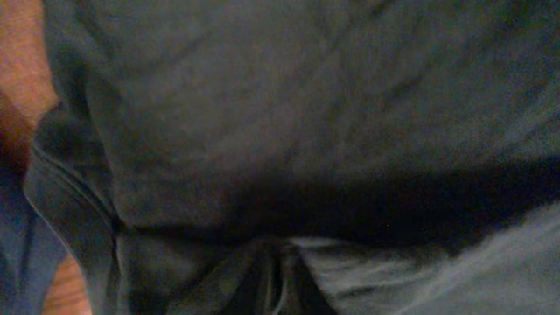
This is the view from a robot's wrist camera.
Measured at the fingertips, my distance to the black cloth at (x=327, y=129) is 6.9 cm.
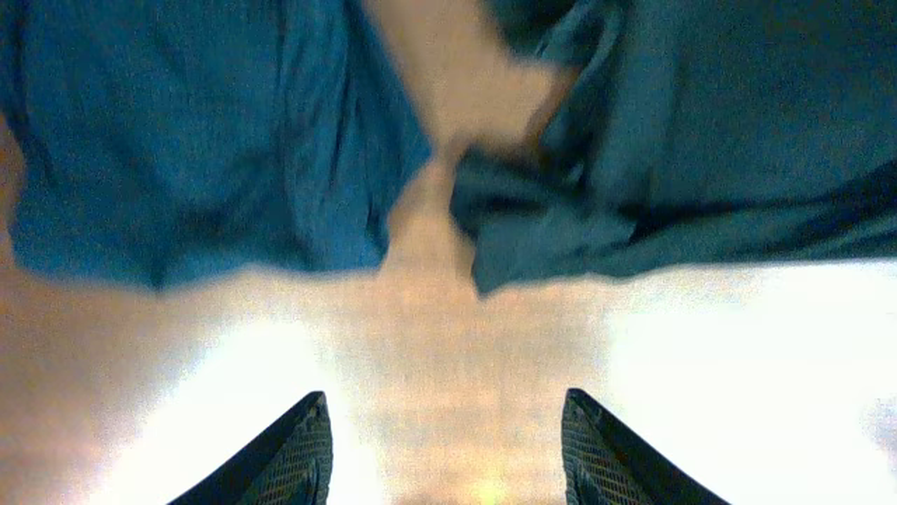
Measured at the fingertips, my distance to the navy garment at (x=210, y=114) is 31.1 cm.
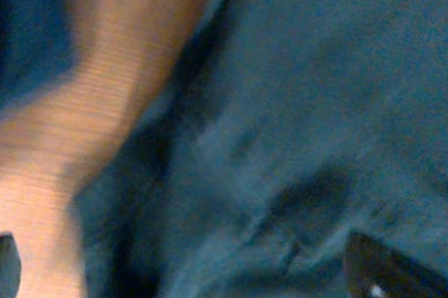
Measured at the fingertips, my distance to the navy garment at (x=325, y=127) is 11.0 cm.
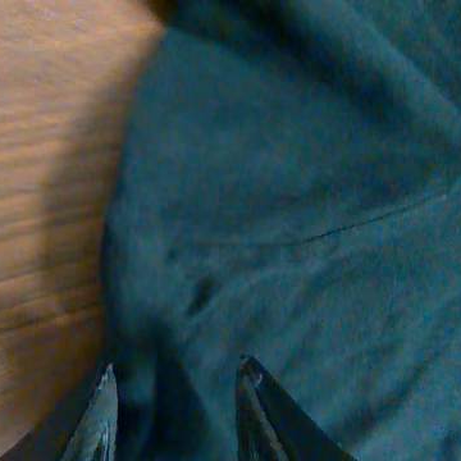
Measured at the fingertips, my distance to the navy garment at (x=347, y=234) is 7.2 cm.
